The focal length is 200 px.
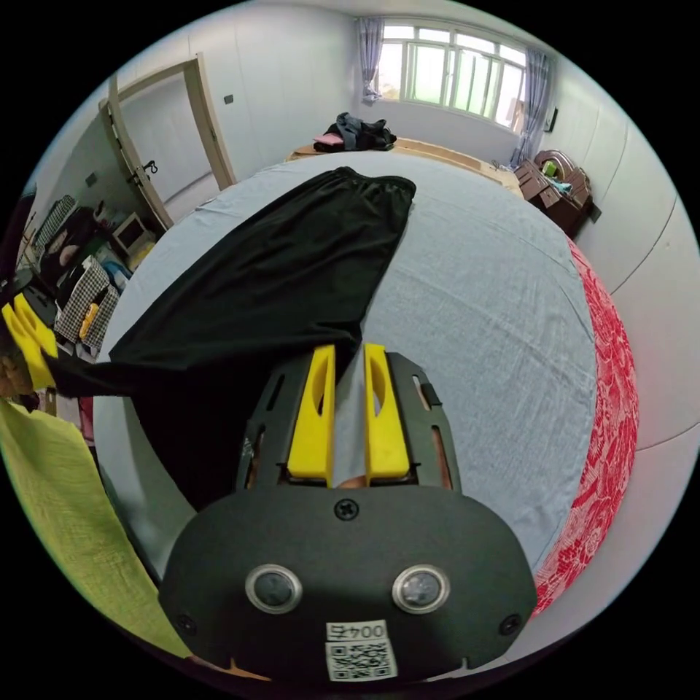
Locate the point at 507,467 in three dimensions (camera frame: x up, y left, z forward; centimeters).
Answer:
(-14.6, -20.2, 19.5)

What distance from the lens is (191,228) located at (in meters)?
0.441

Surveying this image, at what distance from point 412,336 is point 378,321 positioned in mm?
51

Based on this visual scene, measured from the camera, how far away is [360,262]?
30.7 centimetres

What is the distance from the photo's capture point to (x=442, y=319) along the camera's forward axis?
0.282 m

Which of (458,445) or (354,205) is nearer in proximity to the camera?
(458,445)

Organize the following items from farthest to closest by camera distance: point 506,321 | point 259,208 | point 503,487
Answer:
1. point 259,208
2. point 506,321
3. point 503,487

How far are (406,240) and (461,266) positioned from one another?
0.117 m

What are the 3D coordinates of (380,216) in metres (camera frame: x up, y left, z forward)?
(0.276, -0.057, 0.350)

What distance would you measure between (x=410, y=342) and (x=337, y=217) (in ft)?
0.922

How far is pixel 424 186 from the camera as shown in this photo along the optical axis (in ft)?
1.571

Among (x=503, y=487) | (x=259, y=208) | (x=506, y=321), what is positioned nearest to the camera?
(x=503, y=487)

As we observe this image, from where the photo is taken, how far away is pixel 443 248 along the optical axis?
1.145 ft

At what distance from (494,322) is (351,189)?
1.366 feet

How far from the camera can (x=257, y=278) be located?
308mm

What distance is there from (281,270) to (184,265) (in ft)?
0.979

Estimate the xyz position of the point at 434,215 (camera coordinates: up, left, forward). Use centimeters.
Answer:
(33.7, -19.9, 40.1)

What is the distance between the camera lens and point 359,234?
32.8cm

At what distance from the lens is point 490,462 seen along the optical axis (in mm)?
200

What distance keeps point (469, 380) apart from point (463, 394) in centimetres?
2.3

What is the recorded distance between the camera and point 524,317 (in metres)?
0.282

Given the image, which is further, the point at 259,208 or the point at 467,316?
the point at 259,208

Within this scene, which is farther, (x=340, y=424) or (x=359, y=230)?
(x=359, y=230)
